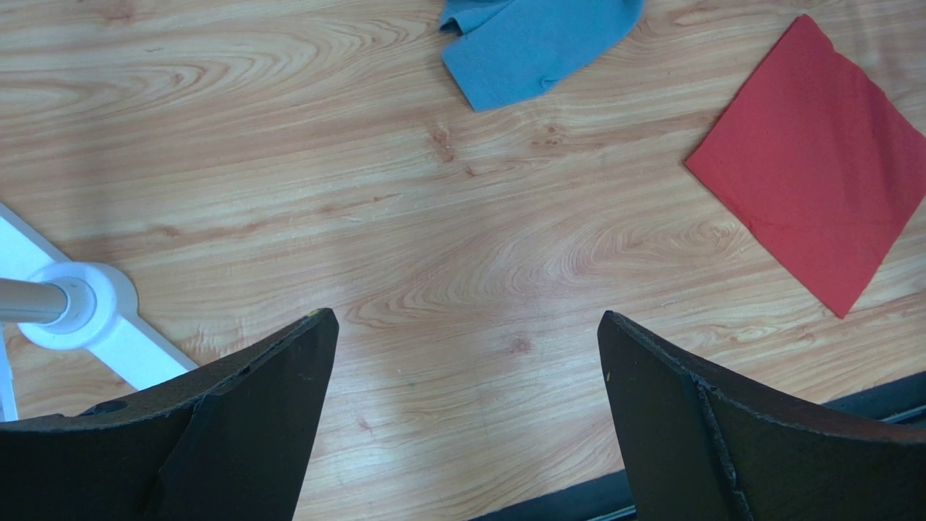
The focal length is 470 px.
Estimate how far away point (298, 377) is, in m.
0.12
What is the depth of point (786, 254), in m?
0.41
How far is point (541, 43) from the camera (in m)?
0.36
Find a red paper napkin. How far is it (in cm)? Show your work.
Location: (808, 160)
Opposite edges: (742, 86), (895, 239)
Size in pixels = √((895 - 742)² + (239 - 86)²) = 216 px
True size ≈ 20.1 cm
Distance from the camera = focal length · true size / size in pixels = 470 · 20.1 / 216 = 43.7 cm
